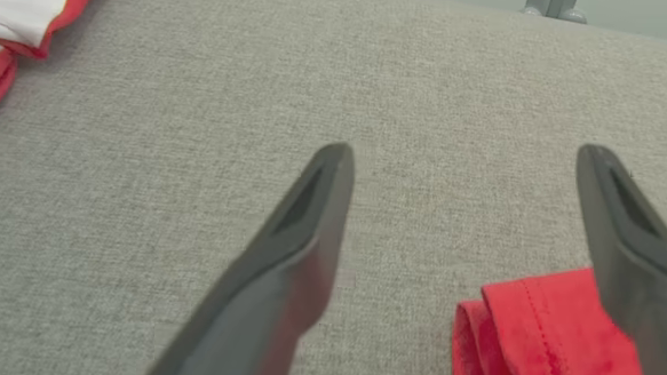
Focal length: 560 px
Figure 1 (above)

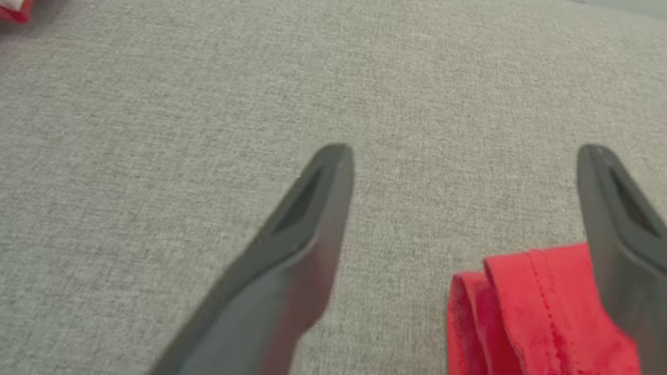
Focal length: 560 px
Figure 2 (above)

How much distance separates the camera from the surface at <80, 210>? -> 203 mm
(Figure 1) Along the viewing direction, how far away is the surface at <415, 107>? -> 274 mm
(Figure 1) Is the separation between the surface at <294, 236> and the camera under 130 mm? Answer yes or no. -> Yes
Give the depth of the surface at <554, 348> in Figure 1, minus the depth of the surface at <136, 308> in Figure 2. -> -34 mm
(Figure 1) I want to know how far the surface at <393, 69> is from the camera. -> 301 mm
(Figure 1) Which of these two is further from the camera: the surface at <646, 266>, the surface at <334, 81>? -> The surface at <334, 81>
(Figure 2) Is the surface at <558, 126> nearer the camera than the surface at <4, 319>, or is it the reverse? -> The surface at <4, 319>
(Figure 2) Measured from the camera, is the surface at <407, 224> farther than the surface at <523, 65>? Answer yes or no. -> No
